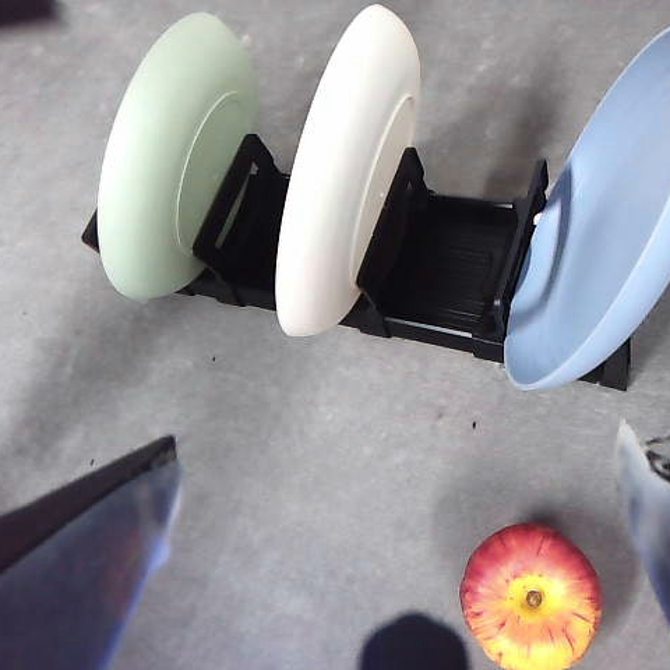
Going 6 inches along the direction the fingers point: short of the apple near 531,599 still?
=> no
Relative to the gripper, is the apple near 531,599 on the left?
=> no
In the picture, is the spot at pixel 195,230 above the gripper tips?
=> Yes.
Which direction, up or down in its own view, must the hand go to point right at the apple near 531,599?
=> Nudge it down.
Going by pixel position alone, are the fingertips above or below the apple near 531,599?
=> The fingertips appear above the apple near 531,599 in the 2D image.
